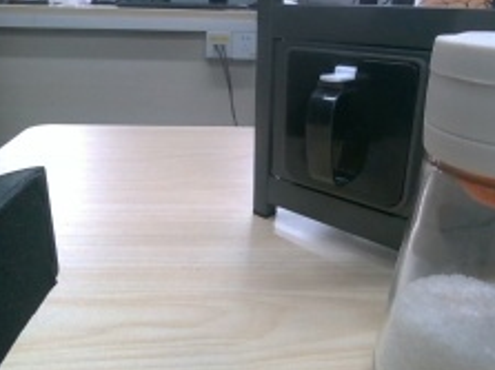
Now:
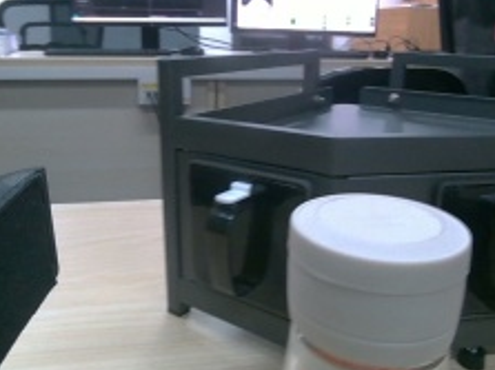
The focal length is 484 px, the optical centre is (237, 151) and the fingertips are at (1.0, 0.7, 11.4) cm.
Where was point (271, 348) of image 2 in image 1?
[362, 247]
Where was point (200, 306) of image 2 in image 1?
[289, 206]
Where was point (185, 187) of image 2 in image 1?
[281, 79]
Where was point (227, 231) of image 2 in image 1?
[330, 114]
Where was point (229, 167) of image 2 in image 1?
[332, 51]
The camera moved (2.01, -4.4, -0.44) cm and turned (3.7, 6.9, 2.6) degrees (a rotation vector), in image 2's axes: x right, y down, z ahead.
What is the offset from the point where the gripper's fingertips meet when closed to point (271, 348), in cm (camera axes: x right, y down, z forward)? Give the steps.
In image 1: (362, 247)
Lens distortion: small
Corrected for the turn = (362, 247) rotated by (-3.7, -6.9, -2.6) degrees = (308, 273)
Disparity in y = 273 - 348 = -75 px
Pixels from centre = 273 - 151 = 122 px
Depth = (focal length · move down - pixels from centre · move ahead) / disparity = (484 · (-4.4) - 122 · (-0.44)) / (-75) = (-2129.6 - (-53.68)) / (-75) = -2075.92 / (-75) = 27.7 cm
Right of the camera = (x - centre x) · depth / focal length = (271 - 237) · 27.7 / 484 = 1.9 cm
Down from the camera = (y - centre y) · depth / focal length = (348 - 151) · 27.7 / 484 = 11.3 cm
From the fingertips = (right, down, depth) - fingertips = (1.9, 11.3, 27.7) - (1.0, 0.7, 11.4) = (0.9, 10.6, 16.3) cm
Between the fingers? no
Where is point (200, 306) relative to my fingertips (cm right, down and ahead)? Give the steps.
In image 1: (289, 206)
Lens distortion: small
Corrected for the turn = (289, 206) rotated by (-3.7, -6.9, -2.6) degrees = (234, 236)
Disparity in y = 236 - 306 = -70 px
Pixels from centre = 236 - 151 = 85 px
Depth = (focal length · move down - pixels from centre · move ahead) / disparity = (484 · (-4.4) - 85 · (-0.44)) / (-70) = (-2129.6 - (-37.4)) / (-70) = -2092.2 / (-70) = 29.9 cm
Right of the camera = (x - centre x) · depth / focal length = (200 - 237) · 29.9 / 484 = -2.3 cm
Down from the camera = (y - centre y) · depth / focal length = (306 - 151) · 29.9 / 484 = 9.6 cm
From the fingertips = (right, down, depth) - fingertips = (-2.3, 9.6, 29.9) - (1.0, 0.7, 11.4) = (-3.3, 8.9, 18.5) cm
Between the fingers? no
